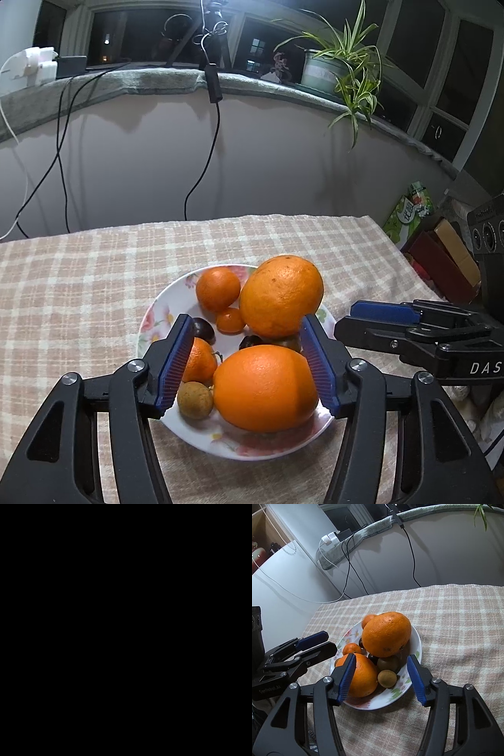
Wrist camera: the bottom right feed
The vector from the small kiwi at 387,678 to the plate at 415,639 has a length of 2.8 in.
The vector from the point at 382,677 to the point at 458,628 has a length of 5.9 in.
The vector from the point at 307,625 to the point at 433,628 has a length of 21.9 in.
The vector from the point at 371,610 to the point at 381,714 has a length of 9.8 in.
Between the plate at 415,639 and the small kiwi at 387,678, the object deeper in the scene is the plate.
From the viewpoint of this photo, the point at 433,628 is 7.9 in away.
